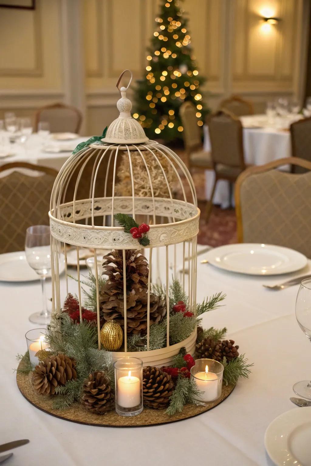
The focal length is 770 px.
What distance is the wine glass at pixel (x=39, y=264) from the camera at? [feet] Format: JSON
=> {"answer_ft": 4.9}
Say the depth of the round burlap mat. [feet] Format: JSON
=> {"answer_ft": 3.9}
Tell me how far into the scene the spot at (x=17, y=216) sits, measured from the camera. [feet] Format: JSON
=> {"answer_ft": 7.0}
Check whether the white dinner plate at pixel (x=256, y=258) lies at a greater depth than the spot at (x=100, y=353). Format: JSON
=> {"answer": true}
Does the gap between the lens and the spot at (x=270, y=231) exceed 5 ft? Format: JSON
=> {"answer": true}
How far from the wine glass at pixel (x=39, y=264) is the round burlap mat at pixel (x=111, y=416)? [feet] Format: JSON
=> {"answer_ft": 1.4}
